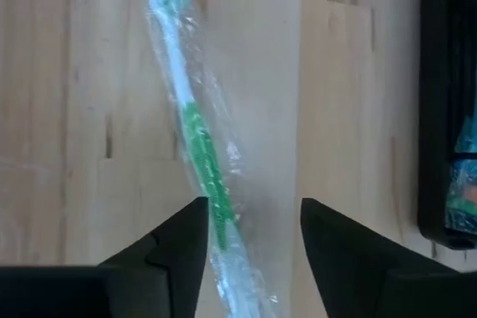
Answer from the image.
Input: What is the Euclidean distance from the gripper fingertips to the toothbrush?
Output: ~42 millimeters
